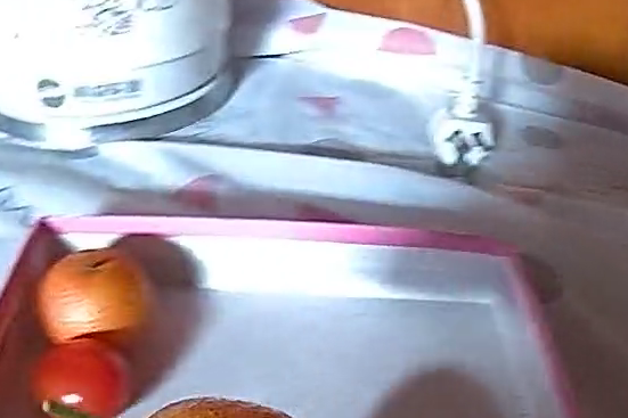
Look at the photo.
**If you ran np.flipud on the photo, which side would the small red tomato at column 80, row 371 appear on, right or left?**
left

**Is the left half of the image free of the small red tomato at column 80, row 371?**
no

